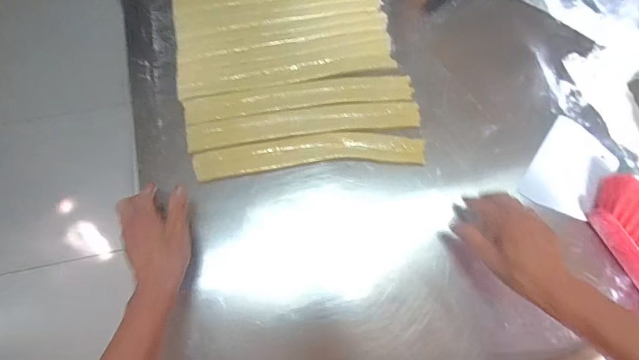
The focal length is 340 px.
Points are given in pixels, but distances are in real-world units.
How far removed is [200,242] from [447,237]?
13.18 inches

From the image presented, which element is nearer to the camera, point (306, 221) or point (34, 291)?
point (306, 221)

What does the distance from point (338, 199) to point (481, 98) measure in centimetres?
28.3

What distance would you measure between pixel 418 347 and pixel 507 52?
0.480 meters

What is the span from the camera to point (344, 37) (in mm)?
563

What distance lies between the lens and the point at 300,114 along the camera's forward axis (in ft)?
1.693

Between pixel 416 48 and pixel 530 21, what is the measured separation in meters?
0.212

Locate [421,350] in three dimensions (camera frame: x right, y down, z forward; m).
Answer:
(0.129, 0.216, 0.430)

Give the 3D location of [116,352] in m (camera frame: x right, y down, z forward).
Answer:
(-0.180, 0.154, 0.302)

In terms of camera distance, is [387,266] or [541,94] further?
[541,94]

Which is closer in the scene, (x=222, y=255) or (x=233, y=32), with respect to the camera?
(x=222, y=255)

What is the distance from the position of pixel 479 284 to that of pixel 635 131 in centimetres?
35.4

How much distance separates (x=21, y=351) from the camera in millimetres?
1285

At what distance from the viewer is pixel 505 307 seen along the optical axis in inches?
17.52

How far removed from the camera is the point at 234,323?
1.432ft

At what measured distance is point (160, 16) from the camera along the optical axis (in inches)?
23.06

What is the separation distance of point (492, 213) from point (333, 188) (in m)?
0.207

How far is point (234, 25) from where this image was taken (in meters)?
0.572

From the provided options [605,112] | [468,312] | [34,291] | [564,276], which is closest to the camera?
[564,276]

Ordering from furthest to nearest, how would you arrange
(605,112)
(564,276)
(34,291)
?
(34,291)
(605,112)
(564,276)

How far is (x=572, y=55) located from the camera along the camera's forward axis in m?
0.568

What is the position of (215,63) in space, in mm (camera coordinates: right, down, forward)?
(-166, -185, 542)

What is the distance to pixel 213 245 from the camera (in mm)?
457
